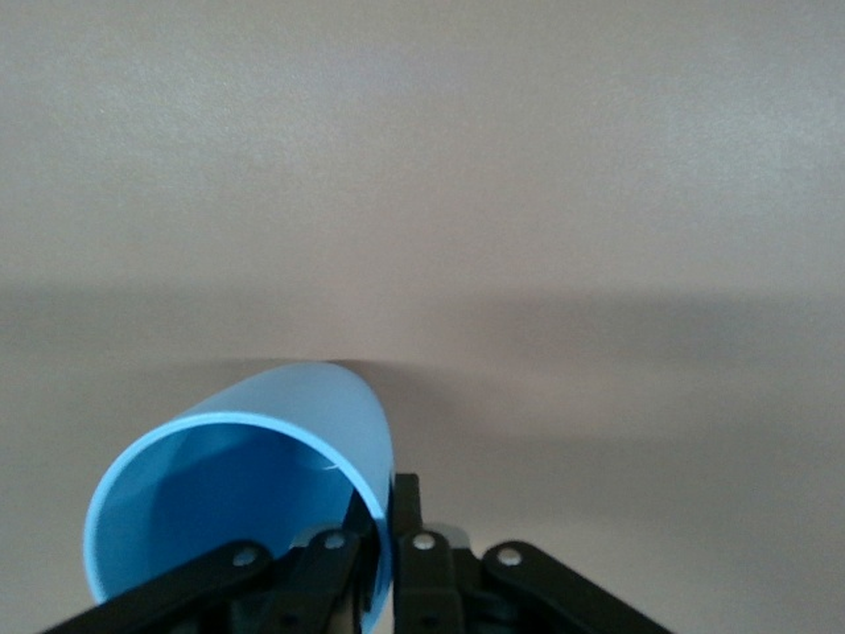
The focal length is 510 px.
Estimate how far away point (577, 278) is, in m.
0.214
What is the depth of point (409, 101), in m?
0.202
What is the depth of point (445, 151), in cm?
20.5
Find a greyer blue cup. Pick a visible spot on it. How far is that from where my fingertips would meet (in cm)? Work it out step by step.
Where the fingertips would meet: pixel (392, 505), depth ≈ 16.4 cm
Greyer blue cup: pixel (262, 462), depth ≈ 20.3 cm
Ahead = object depth - fingertip depth = 20.3 - 16.4 = 3.9 cm
Right of the fingertips ≈ -5.5 cm
Down from the fingertips ≈ -0.2 cm
Distance = √(ahead² + right² + down²) = √(3.9² + (-5.5)² + (-0.2)²) = 6.7 cm
